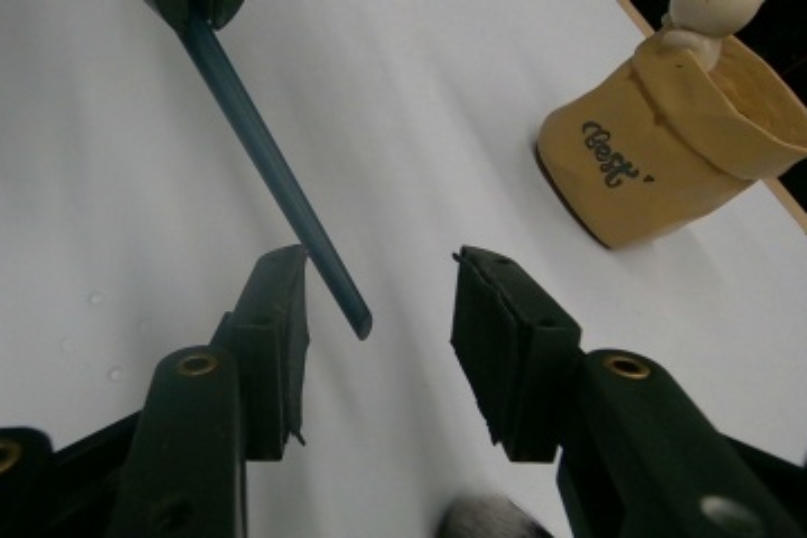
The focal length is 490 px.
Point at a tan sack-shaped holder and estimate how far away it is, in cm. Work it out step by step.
Position in the image: (666, 140)
Edge pixels: (625, 63), (716, 205)
Apparent span = √((716 − 625)² + (205 − 63)²) = 169 px
True span ≈ 7.1 cm
Depth = focal length × true span ÷ apparent span = 490 × 7.1 ÷ 169 = 20.6 cm
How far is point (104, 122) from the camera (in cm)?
16.4
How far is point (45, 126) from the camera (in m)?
0.16
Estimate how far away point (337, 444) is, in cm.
13.9
